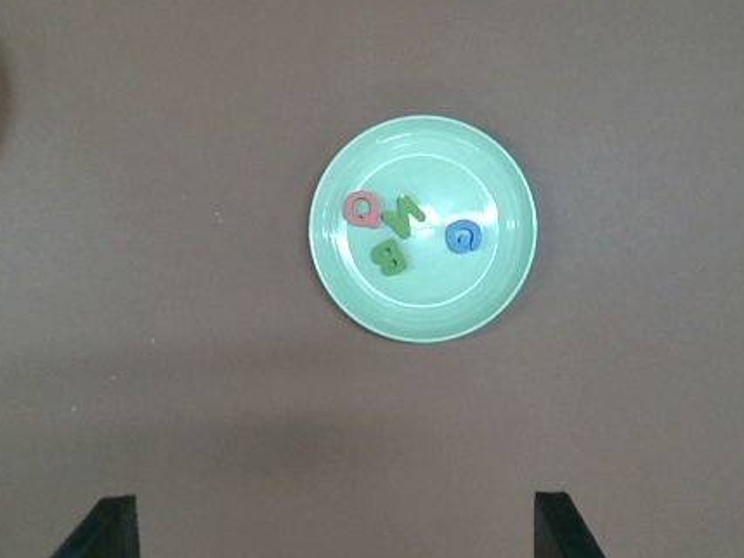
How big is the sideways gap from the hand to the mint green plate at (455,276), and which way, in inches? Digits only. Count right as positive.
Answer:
+3.2
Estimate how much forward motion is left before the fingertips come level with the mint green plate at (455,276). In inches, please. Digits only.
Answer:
17.2
